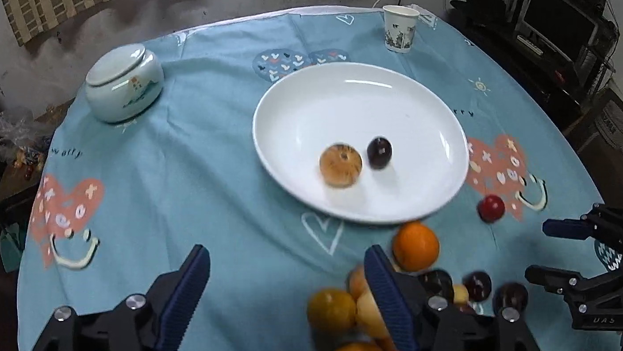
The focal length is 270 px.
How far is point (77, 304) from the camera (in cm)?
19.1
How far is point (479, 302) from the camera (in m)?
0.196
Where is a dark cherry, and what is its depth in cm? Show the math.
Position in the image: (380, 149)
Edge pixels: (377, 136), (381, 168)
Apparent size = sqrt((381 - 377)^2 + (168 - 136)^2) = 32 px
Physical size: about 3.4 cm
Depth = focal length * physical size / apparent size = 270 * 3.4 / 32 = 28.7 cm
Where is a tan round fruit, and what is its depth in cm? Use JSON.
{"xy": [370, 318], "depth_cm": 15.8}
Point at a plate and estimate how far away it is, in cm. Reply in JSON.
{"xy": [313, 108], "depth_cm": 34.5}
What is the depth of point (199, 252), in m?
0.104
